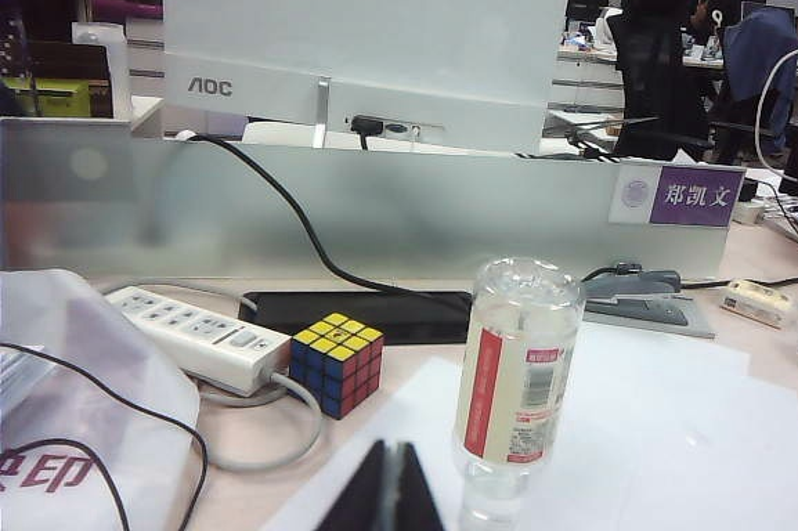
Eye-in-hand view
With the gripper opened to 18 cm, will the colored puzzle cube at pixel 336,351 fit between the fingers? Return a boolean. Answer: true
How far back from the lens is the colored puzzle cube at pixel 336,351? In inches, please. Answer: 20.5 in
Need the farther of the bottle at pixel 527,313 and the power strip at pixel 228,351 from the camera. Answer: the power strip
